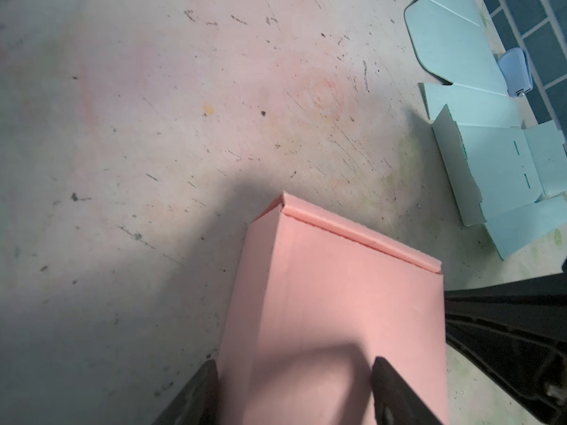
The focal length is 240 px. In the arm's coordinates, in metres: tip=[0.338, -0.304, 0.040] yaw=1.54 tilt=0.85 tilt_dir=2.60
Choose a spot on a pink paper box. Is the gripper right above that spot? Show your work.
Pink paper box: at (338, 294)
Spot straight below the gripper: (291, 370)
Offset right in the picture ≈ 0.015 m
Offset up in the picture ≈ 0.027 m
Picture right, in the arm's axes = (cos(yaw), sin(yaw)) = (cos(1.54), sin(1.54)) = (0.031, 1.000)
Picture up, in the arm's axes = (-sin(yaw), cos(yaw)) = (-1.000, 0.031)
Move = offset right · picture right + offset up · picture up = 0.015 · (0.031, 1.000) + 0.027 · (-1.000, 0.031) = (-0.027, 0.016) m
Target = tip + move = (0.338, -0.304) + (-0.027, 0.016) = (0.311, -0.288) m
Length of the move = √((-0.027)² + 0.016²) = 0.031 m
Lined up (within 0.02 m)? 0.031 ≥ 0.02, so no
